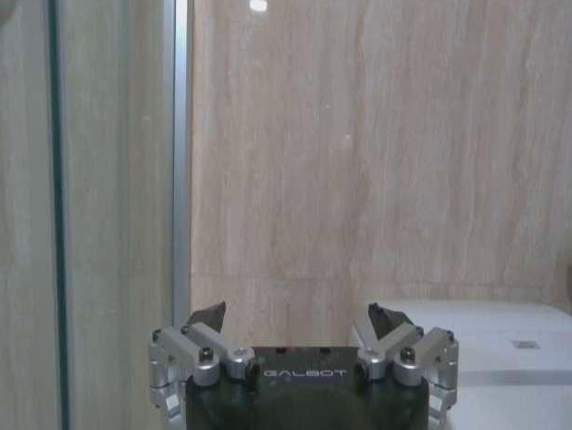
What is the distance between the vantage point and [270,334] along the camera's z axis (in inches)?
27.03

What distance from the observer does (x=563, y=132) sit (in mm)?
721

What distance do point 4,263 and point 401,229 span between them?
86.0cm

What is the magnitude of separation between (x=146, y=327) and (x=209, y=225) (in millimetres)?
208

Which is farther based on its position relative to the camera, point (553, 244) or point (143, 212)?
point (553, 244)

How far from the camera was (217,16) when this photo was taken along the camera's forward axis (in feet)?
2.15

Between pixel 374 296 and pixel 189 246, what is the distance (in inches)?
17.23

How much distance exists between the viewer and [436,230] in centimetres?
71.1

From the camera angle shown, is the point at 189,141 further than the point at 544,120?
No

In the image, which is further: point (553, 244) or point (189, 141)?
point (553, 244)

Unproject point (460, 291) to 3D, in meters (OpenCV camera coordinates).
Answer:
(0.431, 0.142, 0.733)

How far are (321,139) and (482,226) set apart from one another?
0.43 metres

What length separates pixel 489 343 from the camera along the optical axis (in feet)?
1.58

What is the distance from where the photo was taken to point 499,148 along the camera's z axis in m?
0.71

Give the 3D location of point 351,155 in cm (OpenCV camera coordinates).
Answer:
(14.8, -10.1, 67.9)

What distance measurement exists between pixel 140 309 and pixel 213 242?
18.3 cm

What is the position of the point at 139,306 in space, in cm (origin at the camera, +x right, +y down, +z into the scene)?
(-31.0, 14.5, 62.8)

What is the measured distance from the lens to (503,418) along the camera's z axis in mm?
381

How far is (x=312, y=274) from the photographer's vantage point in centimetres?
69.0

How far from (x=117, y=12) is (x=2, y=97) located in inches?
10.33

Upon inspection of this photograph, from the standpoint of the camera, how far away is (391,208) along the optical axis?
695 millimetres
